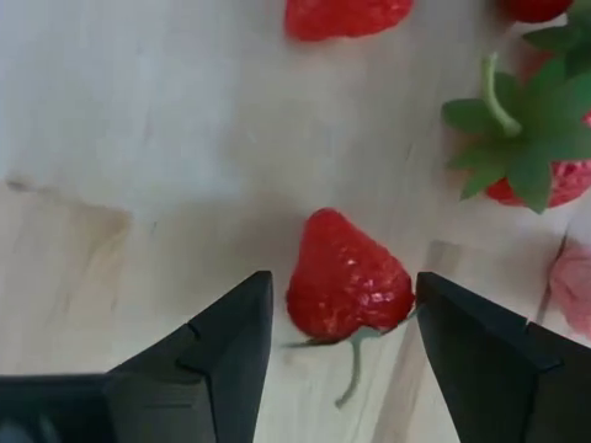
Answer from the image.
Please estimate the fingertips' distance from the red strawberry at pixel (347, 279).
The fingertips are 1.7 centimetres from the red strawberry at pixel (347, 279).
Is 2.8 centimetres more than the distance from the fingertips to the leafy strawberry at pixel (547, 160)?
No
